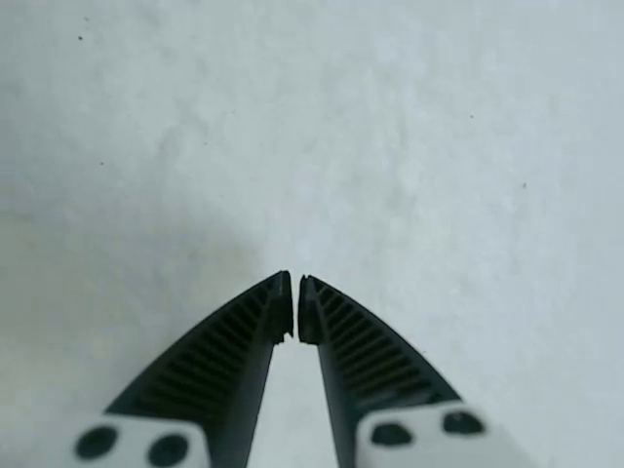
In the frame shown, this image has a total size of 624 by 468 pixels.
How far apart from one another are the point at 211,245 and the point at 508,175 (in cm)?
10.9

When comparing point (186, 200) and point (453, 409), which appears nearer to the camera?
point (453, 409)

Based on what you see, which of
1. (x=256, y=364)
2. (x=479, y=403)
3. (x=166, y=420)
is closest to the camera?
(x=166, y=420)

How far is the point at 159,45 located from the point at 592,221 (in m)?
0.166

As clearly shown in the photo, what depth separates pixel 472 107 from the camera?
15.9 cm

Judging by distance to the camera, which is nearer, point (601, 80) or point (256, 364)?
point (256, 364)

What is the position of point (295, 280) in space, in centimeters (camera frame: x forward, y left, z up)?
(14.9, 0.9, -1.6)

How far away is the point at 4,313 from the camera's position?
0.134 m

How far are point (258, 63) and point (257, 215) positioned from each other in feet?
0.167

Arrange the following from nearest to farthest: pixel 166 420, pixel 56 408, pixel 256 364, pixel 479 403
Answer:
pixel 166 420
pixel 256 364
pixel 56 408
pixel 479 403

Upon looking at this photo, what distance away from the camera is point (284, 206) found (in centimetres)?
14.9

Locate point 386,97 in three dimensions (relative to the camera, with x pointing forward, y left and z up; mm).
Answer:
(154, -23, 48)

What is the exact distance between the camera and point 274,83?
14.8 cm

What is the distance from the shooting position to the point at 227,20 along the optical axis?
146 mm

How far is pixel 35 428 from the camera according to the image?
0.136 meters

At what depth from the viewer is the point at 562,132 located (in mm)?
165

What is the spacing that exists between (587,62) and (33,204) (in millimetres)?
200

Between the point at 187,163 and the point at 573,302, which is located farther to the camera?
the point at 573,302

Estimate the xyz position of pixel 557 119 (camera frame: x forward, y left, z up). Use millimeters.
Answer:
(165, -88, 43)

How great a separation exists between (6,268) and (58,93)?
0.185 feet

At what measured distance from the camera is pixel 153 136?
0.465 ft

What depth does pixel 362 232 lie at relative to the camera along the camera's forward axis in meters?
0.153

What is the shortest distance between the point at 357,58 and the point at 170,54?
0.062 m
